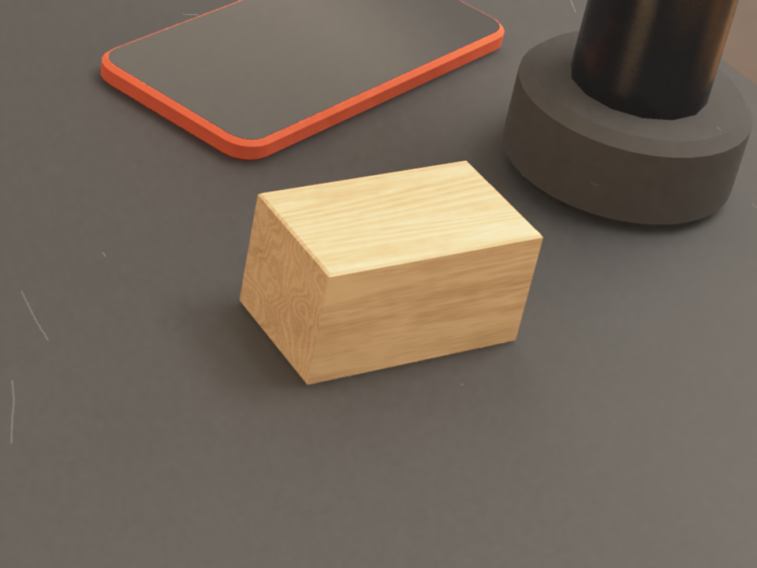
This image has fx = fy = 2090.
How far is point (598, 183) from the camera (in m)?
0.705
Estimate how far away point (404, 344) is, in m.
0.622
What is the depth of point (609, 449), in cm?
61.2
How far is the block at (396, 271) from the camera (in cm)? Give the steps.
True size ≈ 9.2 cm
Endpoints: (241, 296), (540, 248)
Size in the image = √((540 − 241)² + (296 − 248)²) = 303 px
Depth = focal length × true size ÷ size in the image = 2090 × 9.2 ÷ 303 = 63.5 cm
